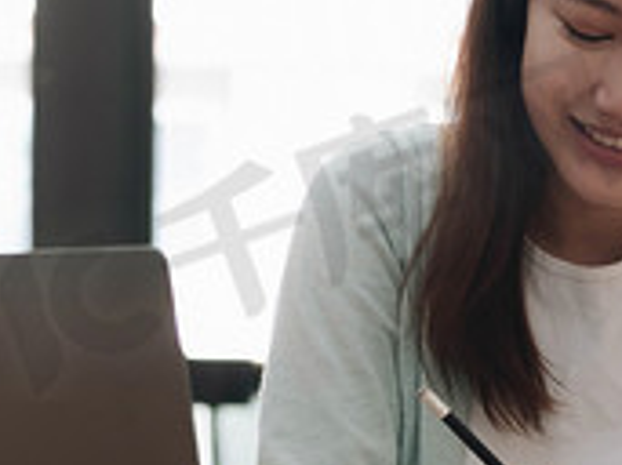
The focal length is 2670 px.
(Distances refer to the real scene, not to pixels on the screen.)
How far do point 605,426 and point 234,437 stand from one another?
321 cm

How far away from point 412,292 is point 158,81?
3299 millimetres

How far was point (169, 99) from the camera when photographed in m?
5.18

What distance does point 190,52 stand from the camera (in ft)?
17.0

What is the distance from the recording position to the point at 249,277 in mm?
2270

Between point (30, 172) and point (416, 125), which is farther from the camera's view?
point (30, 172)

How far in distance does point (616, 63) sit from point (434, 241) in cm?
19

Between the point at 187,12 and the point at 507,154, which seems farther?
the point at 187,12

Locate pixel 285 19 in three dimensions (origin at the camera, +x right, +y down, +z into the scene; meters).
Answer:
(-0.05, -0.42, 5.22)

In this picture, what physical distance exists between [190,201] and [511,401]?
3203 mm

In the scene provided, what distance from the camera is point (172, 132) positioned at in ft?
17.0

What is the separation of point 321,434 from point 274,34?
11.2 ft

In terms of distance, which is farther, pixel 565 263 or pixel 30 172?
pixel 30 172

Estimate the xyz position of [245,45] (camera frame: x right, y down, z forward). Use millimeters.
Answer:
(-128, -366, 5205)

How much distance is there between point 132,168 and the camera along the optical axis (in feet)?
16.8

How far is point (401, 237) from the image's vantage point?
6.40 feet

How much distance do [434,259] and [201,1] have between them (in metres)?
3.34

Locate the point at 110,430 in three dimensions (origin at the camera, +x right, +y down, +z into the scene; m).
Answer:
(-0.10, 0.10, 1.31)

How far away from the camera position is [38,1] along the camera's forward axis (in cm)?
508

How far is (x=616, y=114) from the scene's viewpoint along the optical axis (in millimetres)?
1811

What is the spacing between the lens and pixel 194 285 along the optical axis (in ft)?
16.6
